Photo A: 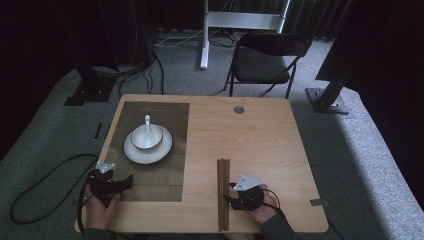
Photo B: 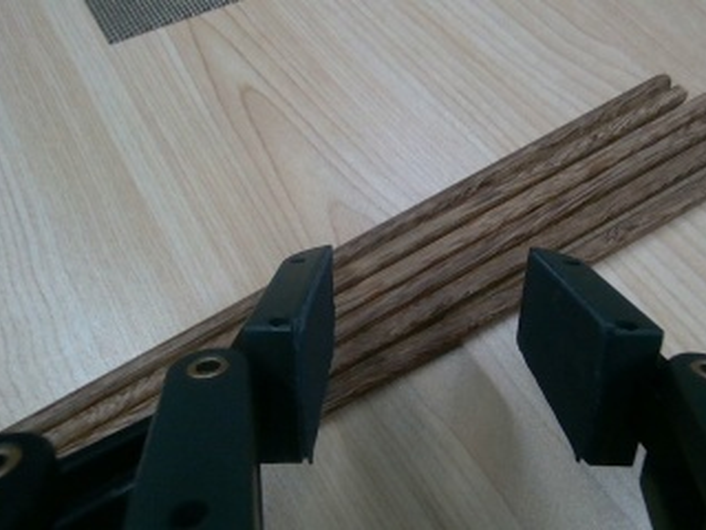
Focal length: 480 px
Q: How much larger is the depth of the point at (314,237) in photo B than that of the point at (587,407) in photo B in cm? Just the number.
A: 6.7
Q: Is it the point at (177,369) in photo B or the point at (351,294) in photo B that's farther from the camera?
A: point at (351,294) in photo B
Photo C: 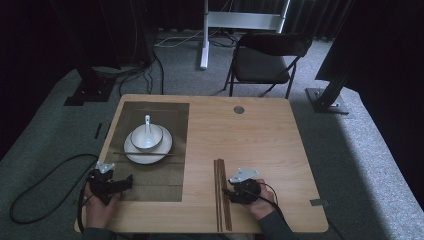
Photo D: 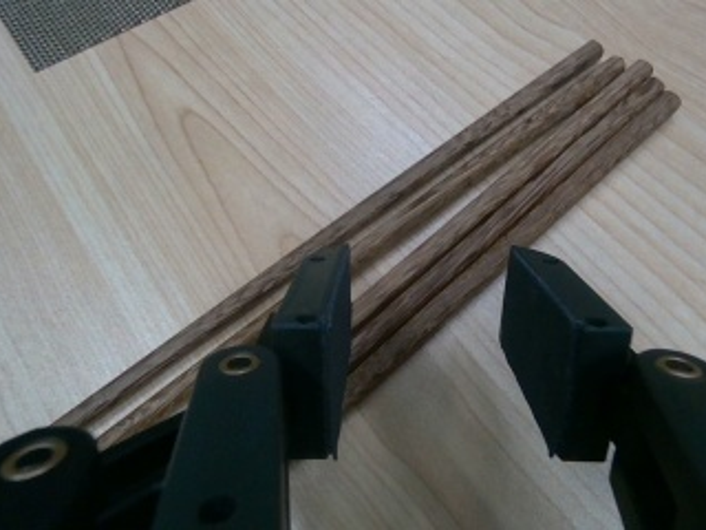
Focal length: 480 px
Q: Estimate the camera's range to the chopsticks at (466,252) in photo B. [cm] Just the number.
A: 13.2
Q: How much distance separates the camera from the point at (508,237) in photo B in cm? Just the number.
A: 13.4
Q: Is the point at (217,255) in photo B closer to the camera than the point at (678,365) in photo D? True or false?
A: false
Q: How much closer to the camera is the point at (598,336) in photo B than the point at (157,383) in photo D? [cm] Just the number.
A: 5.5
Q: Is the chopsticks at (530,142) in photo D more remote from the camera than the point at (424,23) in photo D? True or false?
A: false
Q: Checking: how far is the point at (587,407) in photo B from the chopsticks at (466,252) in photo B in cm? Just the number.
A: 6.5
